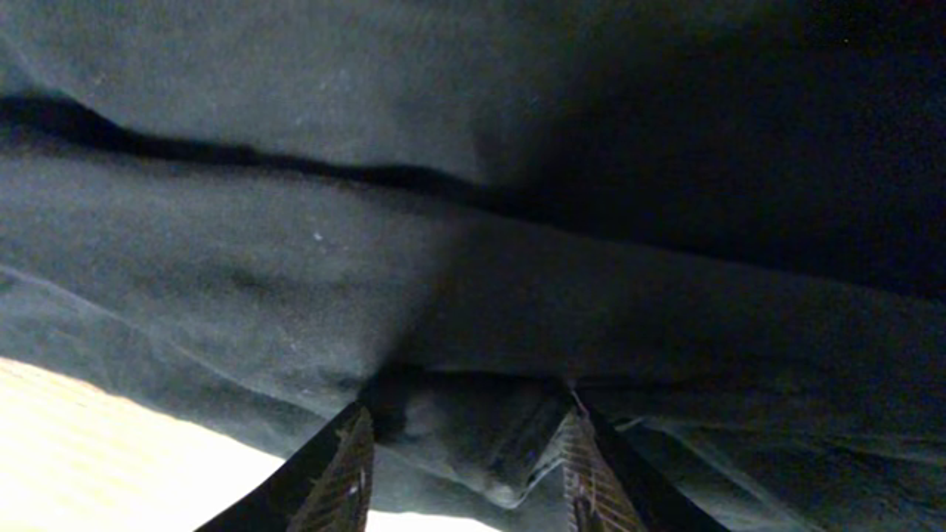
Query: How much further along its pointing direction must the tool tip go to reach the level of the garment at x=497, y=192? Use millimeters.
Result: 19 mm.
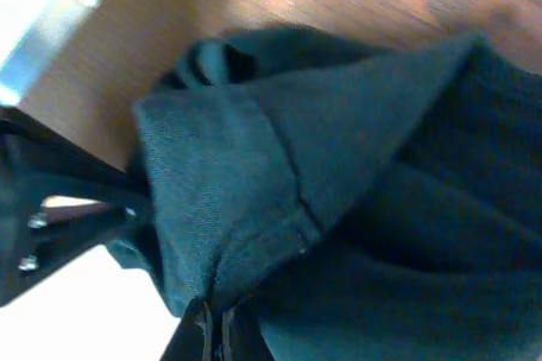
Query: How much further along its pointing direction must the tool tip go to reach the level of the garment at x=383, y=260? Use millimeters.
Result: 41 mm.
